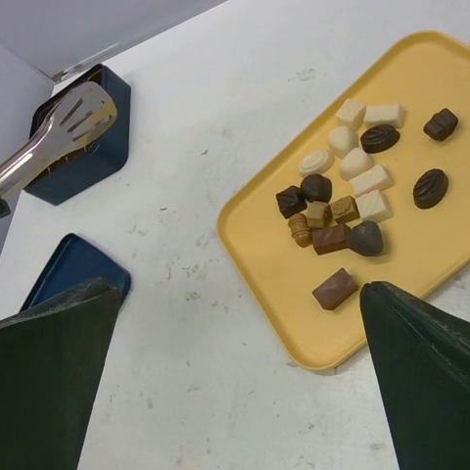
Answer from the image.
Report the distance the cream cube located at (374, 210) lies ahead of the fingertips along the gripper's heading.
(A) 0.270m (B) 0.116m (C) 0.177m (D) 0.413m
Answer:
C
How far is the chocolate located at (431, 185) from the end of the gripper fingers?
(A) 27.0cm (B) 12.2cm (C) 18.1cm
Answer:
A
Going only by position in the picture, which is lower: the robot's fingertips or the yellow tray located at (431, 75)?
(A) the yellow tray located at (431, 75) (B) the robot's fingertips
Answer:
B
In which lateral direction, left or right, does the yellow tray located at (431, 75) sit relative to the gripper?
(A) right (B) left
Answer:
A
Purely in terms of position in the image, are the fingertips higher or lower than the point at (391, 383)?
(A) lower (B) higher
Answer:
B
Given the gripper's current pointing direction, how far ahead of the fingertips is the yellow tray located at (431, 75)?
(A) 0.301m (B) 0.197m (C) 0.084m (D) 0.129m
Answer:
A
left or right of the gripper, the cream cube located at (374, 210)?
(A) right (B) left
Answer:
A
